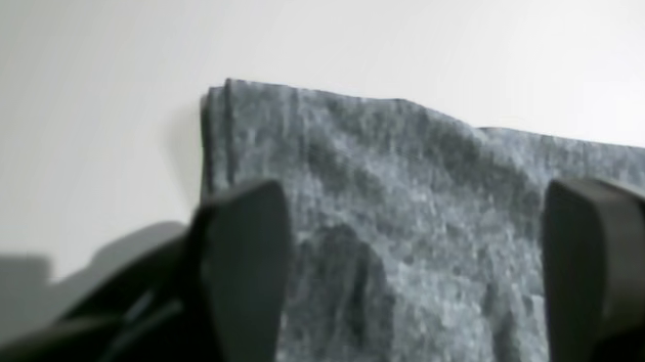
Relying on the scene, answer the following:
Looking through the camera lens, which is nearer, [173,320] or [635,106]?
[173,320]

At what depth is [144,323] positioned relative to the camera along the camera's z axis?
7.7 cm

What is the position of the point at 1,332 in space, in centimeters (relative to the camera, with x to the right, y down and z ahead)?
(-8.7, 4.3, 16.7)

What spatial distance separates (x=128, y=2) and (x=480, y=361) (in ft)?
0.575

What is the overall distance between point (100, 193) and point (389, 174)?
95 millimetres

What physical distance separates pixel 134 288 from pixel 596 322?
66 millimetres

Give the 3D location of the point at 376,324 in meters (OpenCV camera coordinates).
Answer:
(0.018, 0.048, 0.181)

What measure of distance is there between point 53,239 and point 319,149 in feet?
0.284

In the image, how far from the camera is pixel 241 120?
0.203 m

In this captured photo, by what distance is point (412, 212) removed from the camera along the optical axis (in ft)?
0.675

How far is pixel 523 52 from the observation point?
25.0cm

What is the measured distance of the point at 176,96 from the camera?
20.8cm

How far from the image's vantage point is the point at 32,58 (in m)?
0.203

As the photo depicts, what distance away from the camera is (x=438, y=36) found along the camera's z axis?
243 millimetres

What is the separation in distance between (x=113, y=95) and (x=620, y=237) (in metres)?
0.173

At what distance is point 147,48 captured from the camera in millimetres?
213

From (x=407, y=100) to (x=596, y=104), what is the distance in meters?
0.094

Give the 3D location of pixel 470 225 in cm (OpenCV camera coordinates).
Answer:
(5.7, 1.7, 20.8)

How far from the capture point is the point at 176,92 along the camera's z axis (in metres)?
0.208

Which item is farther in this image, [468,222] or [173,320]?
[468,222]

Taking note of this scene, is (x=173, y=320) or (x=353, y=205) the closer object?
(x=173, y=320)
